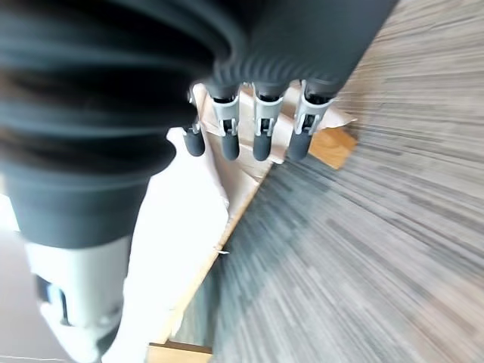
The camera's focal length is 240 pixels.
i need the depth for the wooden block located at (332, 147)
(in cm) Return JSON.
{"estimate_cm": 75.4}
